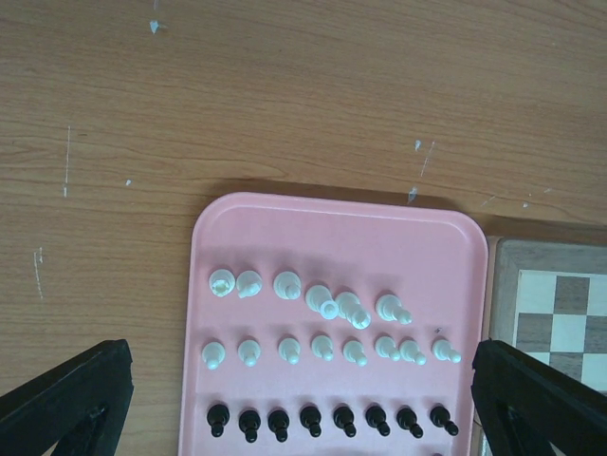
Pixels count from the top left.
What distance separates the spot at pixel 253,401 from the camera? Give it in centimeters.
26.8
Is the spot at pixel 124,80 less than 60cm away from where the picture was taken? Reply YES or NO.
YES
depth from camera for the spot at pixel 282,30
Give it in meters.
0.265
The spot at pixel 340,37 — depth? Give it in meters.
0.272
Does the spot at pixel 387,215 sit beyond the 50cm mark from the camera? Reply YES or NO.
NO
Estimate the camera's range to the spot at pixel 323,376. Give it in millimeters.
276
